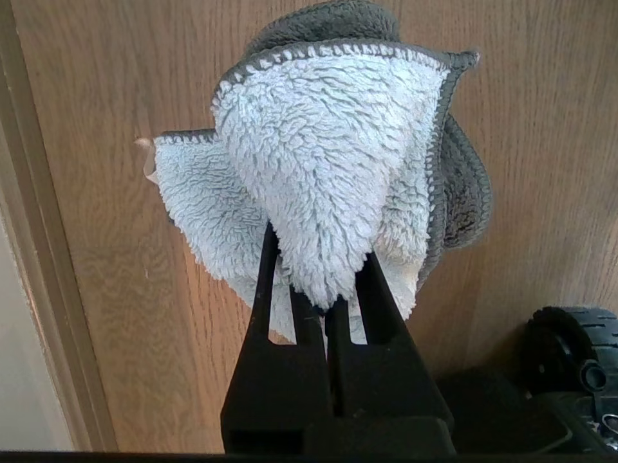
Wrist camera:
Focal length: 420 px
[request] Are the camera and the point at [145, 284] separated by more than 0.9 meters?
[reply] Nope
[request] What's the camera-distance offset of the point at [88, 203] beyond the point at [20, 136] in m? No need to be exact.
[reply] Around 0.06 meters
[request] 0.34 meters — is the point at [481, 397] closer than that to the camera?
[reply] Nope
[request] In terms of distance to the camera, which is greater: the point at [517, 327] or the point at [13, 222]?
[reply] The point at [517, 327]
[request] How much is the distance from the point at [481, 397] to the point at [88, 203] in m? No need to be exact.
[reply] Around 0.50 meters
